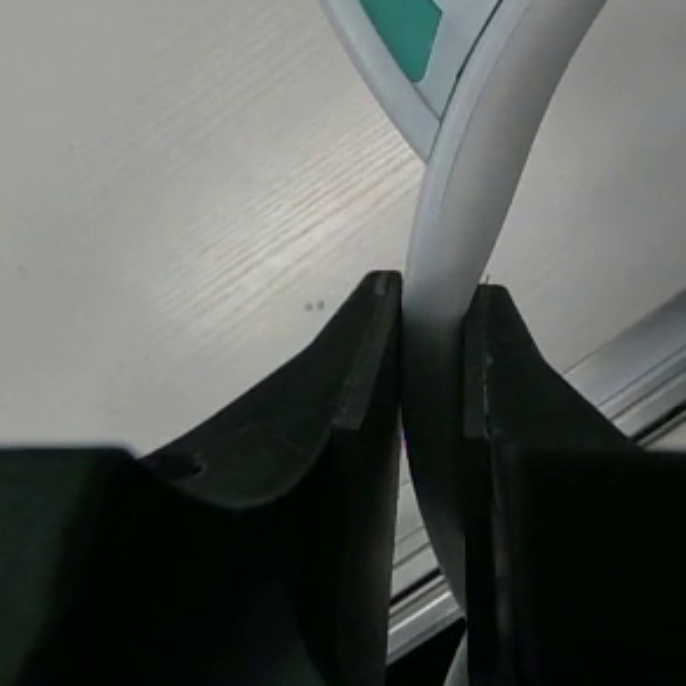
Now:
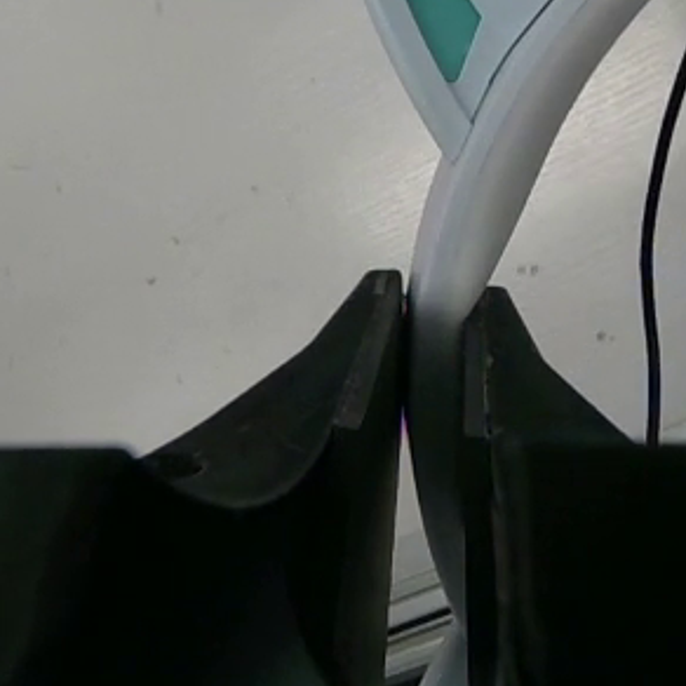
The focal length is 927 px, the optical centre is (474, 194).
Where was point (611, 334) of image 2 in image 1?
hidden
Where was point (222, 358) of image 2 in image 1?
hidden
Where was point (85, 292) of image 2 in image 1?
out of view
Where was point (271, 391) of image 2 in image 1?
on the gripper
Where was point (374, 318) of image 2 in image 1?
on the gripper
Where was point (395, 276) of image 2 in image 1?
on the gripper
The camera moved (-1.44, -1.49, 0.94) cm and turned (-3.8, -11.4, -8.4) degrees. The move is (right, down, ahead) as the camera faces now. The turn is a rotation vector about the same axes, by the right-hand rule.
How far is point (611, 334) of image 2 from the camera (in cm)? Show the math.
In image 1: hidden, so can't triangulate
Estimated depth ≈ 37.8 cm
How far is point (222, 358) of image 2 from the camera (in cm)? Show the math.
In image 1: hidden, so can't triangulate
Estimated depth ≈ 43.9 cm
